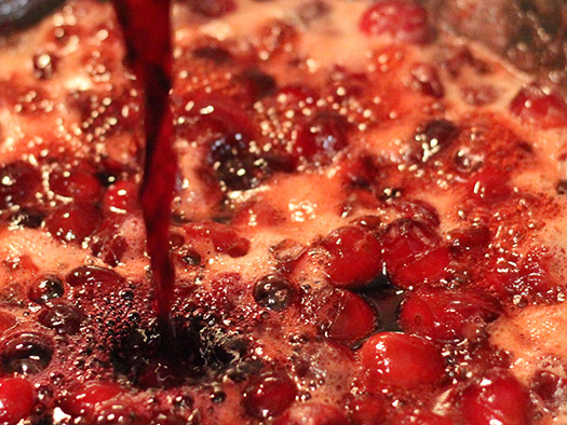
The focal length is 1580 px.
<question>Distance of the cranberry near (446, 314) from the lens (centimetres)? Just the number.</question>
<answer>31.7</answer>
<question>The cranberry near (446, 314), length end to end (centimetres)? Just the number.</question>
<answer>2.1</answer>
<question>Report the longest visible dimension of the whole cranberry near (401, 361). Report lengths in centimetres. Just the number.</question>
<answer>1.7</answer>
